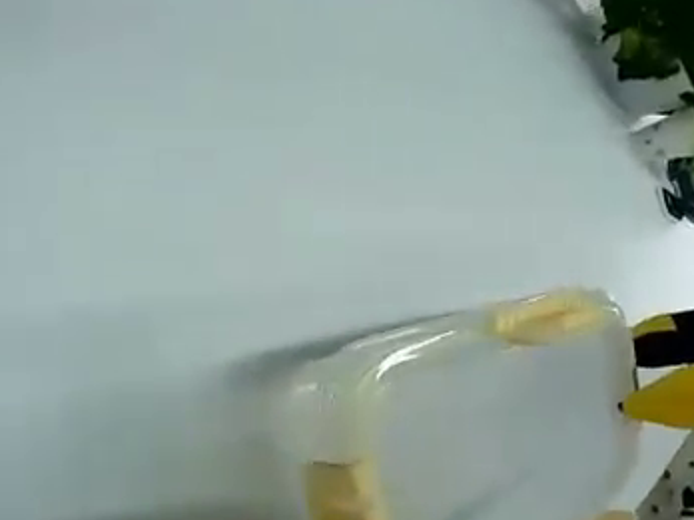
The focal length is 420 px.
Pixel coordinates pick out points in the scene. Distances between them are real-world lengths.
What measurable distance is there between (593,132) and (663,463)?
0.412 metres

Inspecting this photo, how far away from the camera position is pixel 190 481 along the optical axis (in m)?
0.135

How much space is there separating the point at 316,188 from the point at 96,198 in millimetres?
99

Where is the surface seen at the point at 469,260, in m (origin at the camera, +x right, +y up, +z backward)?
(0.071, 0.001, -0.241)

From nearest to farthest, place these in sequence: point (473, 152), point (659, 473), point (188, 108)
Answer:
point (188, 108) → point (473, 152) → point (659, 473)

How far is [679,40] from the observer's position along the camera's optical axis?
14.38 inches

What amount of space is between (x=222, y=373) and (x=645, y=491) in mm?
453

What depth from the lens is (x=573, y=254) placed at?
0.314m

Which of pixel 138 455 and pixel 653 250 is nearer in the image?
pixel 138 455

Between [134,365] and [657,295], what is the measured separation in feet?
1.771

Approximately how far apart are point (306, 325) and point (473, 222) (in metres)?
0.129

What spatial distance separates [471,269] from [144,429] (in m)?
0.190

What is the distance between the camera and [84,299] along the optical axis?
5.26 inches

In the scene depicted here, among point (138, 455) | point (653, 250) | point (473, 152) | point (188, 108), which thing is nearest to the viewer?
point (138, 455)

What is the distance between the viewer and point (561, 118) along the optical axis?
36.5cm

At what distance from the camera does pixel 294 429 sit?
0.161 metres

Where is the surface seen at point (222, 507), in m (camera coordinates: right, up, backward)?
(-0.052, -0.090, -0.138)

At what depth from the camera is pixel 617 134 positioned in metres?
0.461

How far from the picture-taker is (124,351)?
137mm

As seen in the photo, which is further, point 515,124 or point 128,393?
point 515,124

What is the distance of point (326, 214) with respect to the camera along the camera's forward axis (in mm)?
197

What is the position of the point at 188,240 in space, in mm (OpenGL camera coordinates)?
(-63, 10, -160)
